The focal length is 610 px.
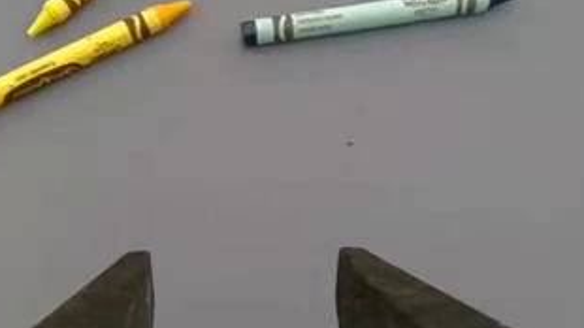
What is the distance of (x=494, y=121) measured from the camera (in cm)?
20.8

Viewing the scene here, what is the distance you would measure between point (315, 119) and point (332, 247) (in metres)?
0.042

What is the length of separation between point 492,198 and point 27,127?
0.490ft

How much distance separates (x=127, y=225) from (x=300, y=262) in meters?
0.055

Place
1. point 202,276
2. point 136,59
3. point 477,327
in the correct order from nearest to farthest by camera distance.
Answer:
point 477,327, point 202,276, point 136,59

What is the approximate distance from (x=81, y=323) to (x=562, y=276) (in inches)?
6.31

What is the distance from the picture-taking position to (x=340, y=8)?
0.210 metres

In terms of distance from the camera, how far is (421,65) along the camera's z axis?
0.212 meters

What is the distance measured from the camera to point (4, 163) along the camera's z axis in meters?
0.189

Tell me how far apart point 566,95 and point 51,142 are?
0.166m

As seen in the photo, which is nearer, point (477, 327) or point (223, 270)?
point (477, 327)

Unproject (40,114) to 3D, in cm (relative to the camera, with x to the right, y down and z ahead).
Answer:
(-8.4, -1.7, 19.6)

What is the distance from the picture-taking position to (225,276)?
0.185 m

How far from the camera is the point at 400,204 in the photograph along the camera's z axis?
0.646 ft

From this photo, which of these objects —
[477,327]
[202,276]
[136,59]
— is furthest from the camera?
[136,59]

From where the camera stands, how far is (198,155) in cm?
19.6

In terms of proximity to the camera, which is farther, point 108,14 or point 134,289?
point 108,14

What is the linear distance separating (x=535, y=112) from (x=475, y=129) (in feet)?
0.065

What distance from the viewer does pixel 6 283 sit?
17.8cm

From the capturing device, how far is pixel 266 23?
205 millimetres

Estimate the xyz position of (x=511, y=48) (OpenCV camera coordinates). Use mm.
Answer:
(70, -37, 216)

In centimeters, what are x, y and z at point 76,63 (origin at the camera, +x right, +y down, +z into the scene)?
(-7.2, -3.4, 19.8)
